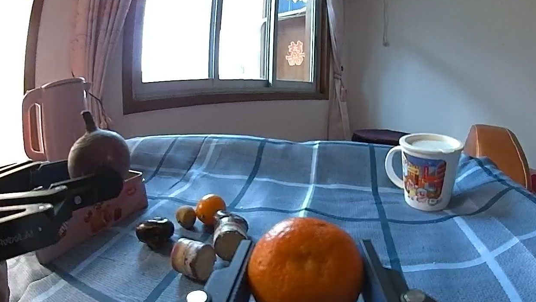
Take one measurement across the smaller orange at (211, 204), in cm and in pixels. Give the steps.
True size ≈ 3.8 cm
Edge pixels: (200, 221), (218, 195)
Size in pixels = √((218 − 200)² + (221 − 195)²) = 32 px
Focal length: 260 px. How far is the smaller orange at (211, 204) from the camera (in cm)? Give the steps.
Distance from the camera = focal length × true size / size in pixels = 260 × 3.8 / 32 = 30.9 cm
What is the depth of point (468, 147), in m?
1.357
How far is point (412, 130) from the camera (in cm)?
238.5
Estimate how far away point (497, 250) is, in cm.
21.5
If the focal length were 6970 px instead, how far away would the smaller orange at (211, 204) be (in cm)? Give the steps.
Distance from the camera = focal length × true size / size in pixels = 6970 × 3.8 / 32 = 827.7 cm
